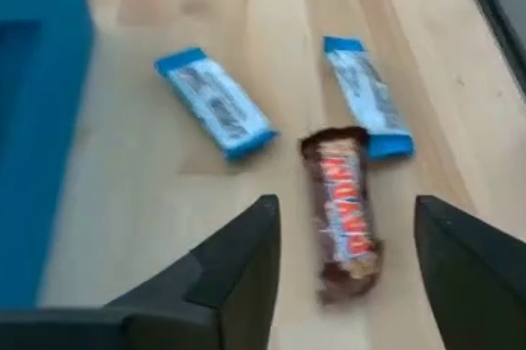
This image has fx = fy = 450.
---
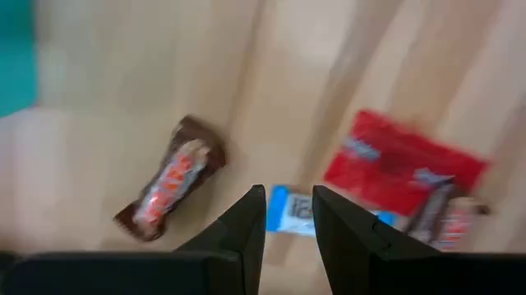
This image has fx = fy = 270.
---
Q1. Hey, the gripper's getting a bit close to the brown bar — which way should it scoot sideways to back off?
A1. right

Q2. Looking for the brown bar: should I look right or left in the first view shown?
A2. right

